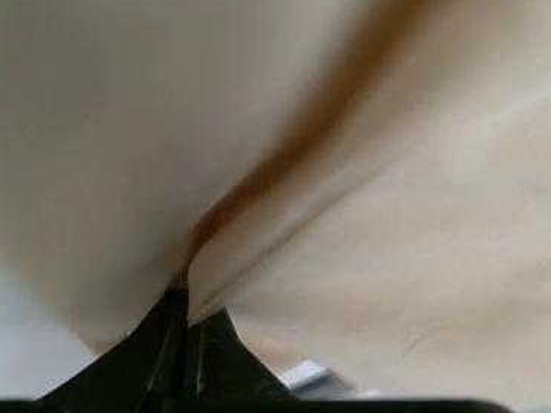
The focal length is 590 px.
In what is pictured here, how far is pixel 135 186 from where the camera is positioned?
128 mm

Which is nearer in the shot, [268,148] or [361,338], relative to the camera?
[268,148]

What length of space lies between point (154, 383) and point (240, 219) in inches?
2.72

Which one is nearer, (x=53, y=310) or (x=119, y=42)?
(x=119, y=42)

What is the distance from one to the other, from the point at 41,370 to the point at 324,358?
9.3 cm

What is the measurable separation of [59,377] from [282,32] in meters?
0.133

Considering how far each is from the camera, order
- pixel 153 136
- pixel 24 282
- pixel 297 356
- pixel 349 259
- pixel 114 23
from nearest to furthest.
pixel 114 23 → pixel 153 136 → pixel 24 282 → pixel 349 259 → pixel 297 356

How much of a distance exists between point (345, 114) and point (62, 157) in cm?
6.6

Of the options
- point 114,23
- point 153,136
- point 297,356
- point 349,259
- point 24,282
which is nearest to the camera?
point 114,23

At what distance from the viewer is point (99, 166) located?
120 mm

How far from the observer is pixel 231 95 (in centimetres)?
11.8

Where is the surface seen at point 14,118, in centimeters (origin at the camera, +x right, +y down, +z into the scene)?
(-4.8, -1.6, 10.4)

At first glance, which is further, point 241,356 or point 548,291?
point 548,291

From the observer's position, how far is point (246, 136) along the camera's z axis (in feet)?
0.425

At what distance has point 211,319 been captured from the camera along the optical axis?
0.118 metres

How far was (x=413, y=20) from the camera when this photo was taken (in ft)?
0.427

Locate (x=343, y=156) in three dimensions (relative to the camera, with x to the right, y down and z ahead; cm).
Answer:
(1.6, -1.2, 14.3)

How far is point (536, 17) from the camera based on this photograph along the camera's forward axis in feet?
0.453

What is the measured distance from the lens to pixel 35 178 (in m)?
0.115

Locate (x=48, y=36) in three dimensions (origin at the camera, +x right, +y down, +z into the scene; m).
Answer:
(-0.037, -0.028, 0.094)

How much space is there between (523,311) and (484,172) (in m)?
0.086

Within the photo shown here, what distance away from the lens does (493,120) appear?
15.2 cm
